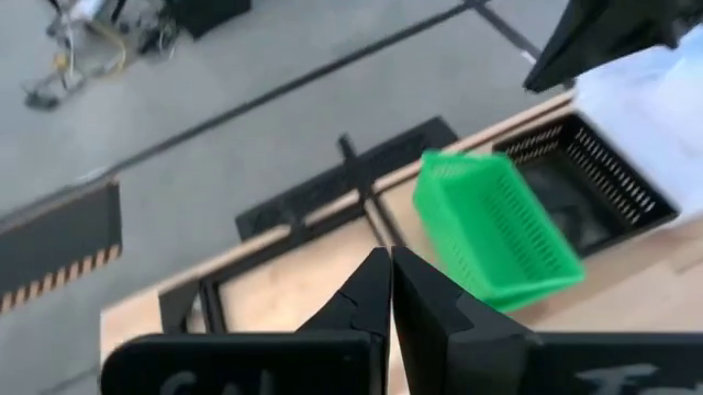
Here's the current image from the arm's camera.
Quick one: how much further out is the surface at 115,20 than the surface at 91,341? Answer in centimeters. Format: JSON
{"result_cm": 117}

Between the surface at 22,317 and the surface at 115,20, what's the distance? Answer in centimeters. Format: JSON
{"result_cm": 216}

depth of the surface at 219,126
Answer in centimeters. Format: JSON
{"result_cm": 194}

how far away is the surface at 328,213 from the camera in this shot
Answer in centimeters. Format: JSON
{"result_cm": 52}

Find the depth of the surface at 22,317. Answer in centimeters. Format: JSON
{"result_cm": 158}

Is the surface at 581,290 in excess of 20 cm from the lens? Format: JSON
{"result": true}

